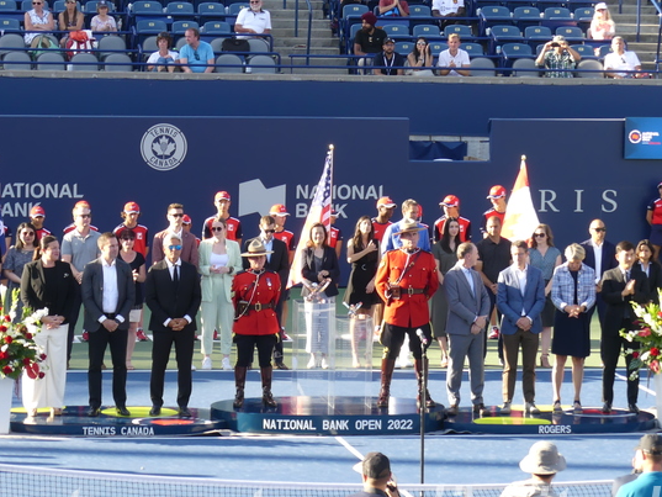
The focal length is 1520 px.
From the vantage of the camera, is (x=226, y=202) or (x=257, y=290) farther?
(x=226, y=202)

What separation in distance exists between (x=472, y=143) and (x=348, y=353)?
9.27 meters

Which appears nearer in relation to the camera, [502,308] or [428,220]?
[502,308]

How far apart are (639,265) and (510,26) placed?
11517 mm

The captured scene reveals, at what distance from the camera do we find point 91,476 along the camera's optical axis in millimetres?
11307

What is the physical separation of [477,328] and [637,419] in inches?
79.4

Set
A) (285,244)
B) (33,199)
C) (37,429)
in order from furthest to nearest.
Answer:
(33,199) > (285,244) > (37,429)

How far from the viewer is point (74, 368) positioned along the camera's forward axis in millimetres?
19200

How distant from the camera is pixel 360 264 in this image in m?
18.9

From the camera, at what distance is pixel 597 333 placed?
21.8m

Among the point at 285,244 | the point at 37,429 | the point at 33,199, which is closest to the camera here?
the point at 37,429

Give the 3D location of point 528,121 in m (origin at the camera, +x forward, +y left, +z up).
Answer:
(24.45, -3.17, 2.04)

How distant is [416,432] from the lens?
1596 centimetres

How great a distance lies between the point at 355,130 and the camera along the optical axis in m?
24.0

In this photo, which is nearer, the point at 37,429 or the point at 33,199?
the point at 37,429

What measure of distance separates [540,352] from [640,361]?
13.4 feet

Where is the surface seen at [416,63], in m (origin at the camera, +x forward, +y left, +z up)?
(25.67, -1.44, 3.12)

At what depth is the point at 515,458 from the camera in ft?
48.8

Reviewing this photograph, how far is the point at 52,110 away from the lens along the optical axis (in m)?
24.1

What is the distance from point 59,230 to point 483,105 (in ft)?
23.9

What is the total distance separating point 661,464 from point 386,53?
56.4 feet

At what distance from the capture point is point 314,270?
61.0ft

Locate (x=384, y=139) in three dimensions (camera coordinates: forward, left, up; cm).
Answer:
(2413, -84, 172)
